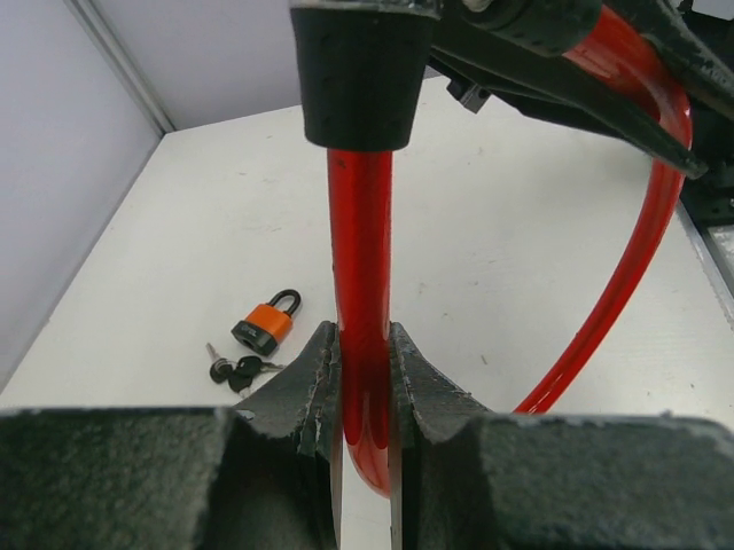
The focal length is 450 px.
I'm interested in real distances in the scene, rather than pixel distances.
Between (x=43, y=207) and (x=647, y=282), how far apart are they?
0.708 metres

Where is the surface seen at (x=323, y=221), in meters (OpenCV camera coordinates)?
(-0.051, -0.068, 0.529)

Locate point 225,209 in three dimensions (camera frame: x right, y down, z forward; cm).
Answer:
(-19.0, -9.4, 59.9)

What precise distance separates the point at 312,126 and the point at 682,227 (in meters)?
0.429

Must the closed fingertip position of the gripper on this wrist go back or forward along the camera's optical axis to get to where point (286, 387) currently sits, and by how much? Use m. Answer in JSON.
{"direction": "back", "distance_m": 0.059}

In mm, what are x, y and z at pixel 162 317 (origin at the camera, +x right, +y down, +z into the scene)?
(-228, 43, 498)

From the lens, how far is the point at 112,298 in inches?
21.41

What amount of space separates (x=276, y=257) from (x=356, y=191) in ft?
1.429

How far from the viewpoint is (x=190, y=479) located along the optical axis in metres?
0.031

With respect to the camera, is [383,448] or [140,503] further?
[383,448]

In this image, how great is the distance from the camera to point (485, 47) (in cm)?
13.4

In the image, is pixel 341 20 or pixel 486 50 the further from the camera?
pixel 486 50

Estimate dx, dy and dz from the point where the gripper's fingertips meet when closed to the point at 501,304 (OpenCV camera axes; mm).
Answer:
(118, 4, 247)

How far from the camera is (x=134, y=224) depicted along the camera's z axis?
0.637 meters

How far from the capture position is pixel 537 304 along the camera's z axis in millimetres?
387

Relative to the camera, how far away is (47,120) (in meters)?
0.611

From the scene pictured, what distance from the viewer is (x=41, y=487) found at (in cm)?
3.1

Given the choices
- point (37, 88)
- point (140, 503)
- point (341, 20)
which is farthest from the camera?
point (37, 88)

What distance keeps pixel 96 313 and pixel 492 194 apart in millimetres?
481

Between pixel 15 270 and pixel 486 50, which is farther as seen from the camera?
pixel 15 270

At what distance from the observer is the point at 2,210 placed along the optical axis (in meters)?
0.541

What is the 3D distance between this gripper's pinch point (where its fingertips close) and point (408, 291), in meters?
0.285

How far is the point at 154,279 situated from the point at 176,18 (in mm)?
426

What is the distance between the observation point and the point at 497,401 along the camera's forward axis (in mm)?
343

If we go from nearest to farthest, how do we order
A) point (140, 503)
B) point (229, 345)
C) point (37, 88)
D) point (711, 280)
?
point (140, 503), point (711, 280), point (229, 345), point (37, 88)

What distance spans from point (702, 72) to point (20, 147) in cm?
70.9

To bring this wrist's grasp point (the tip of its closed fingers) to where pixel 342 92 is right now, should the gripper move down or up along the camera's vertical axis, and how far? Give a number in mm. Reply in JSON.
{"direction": "up", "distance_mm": 51}
